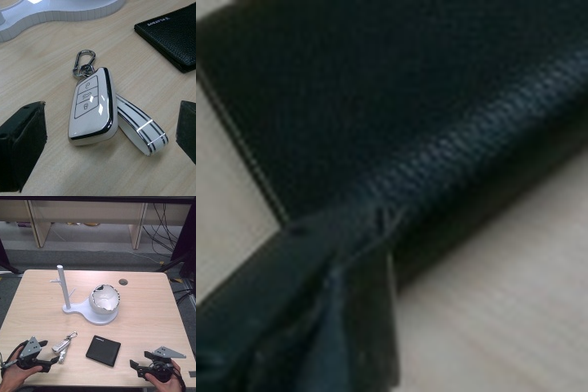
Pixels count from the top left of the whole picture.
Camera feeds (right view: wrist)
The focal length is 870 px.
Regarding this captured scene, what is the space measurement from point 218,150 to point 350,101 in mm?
51

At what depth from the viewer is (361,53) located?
0.211 metres

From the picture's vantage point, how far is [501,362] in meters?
0.164

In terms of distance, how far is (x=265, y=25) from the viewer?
0.772 ft

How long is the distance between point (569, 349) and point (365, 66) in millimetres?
85

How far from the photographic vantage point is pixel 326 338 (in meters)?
0.083

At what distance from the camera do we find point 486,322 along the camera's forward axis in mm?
171

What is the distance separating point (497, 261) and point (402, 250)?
0.063 ft

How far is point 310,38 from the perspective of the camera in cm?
22.4

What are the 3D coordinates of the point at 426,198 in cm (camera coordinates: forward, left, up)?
(17.8, -0.7, 0.0)

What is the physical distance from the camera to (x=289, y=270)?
0.084 metres

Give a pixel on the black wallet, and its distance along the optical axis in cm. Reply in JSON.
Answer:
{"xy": [437, 46], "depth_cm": 20.1}

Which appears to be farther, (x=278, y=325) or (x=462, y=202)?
(x=462, y=202)

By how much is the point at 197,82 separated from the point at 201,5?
56mm

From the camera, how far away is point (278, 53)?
0.226m

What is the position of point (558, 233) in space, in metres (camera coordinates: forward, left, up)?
(0.176, -0.034, -0.008)
